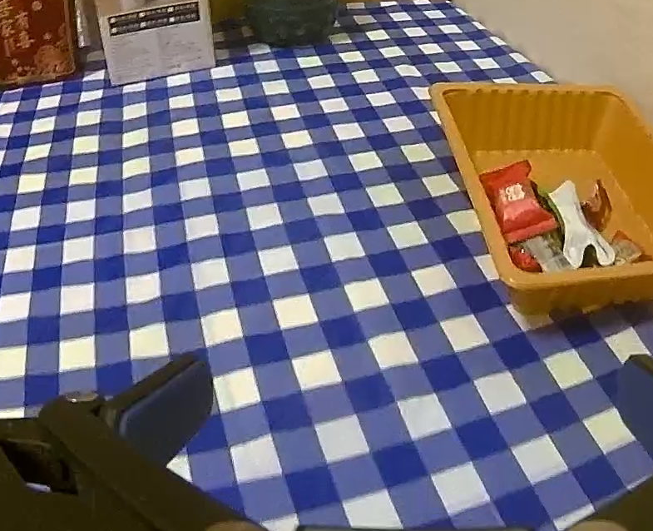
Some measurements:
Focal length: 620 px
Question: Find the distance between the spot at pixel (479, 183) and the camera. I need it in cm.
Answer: Roughly 46.1cm.

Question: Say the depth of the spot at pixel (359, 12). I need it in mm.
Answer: About 862mm from the camera.

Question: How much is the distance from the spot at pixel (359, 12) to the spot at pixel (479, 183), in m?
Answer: They're about 0.511m apart.

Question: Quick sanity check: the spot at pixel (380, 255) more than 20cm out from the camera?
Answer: Yes.

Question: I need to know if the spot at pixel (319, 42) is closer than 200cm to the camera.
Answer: Yes.

